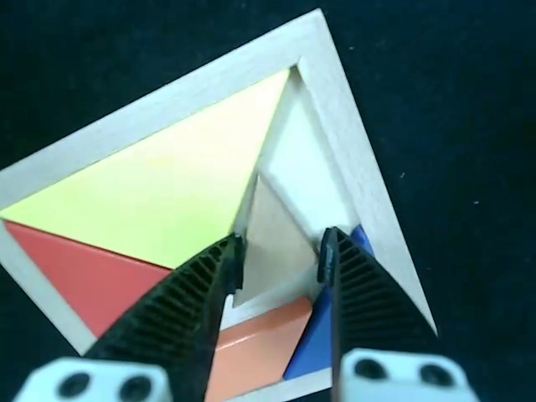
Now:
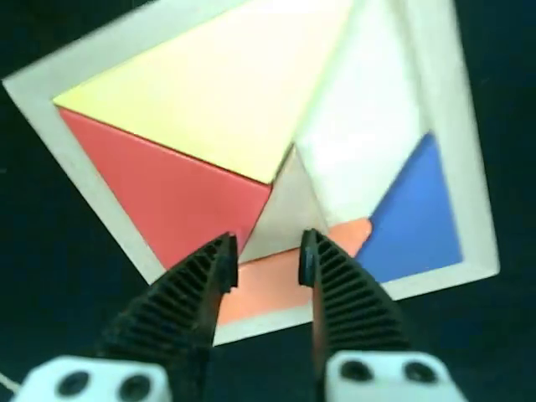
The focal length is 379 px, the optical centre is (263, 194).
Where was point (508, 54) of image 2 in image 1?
[423, 155]
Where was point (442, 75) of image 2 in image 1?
[363, 175]
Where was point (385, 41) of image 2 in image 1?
[306, 147]
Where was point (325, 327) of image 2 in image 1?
on the gripper
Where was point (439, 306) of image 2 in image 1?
hidden
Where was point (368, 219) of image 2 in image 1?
[311, 305]
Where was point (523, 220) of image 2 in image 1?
[462, 300]
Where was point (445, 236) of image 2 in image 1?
hidden
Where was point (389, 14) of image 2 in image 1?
[306, 125]
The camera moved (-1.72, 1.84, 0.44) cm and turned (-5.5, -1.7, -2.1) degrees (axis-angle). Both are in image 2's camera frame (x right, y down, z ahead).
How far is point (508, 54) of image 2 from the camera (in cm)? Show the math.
Same point in image 1: (423, 155)
Lens distortion: small
Corrected for the turn = (423, 155) rotated by (5.5, 1.7, 2.1) degrees = (441, 123)
Shift in y = 123 - 54 = 69 px
Pixels from centre = 123 - 194 = -71 px
Depth = (focal length * move down - pixels from centre * move ahead) / shift = (379 * 1.84 - (-71) * 0.44) / 69 = (697.36 - (-31.24)) / 69 = 728.6 / 69 = 10.6 cm
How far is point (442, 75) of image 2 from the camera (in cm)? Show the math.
Same point in image 1: (363, 175)
Lens distortion: small
Corrected for the turn = (363, 175) rotated by (5.5, 1.7, 2.1) degrees = (377, 142)
Shift in y = 142 - 75 = 67 px
Pixels from centre = 142 - 194 = -52 px
Depth = (focal length * move down - pixels from centre * move ahead) / shift = (379 * 1.84 - (-52) * 0.44) / 67 = (697.36 - (-22.88)) / 67 = 720.24 / 67 = 10.7 cm
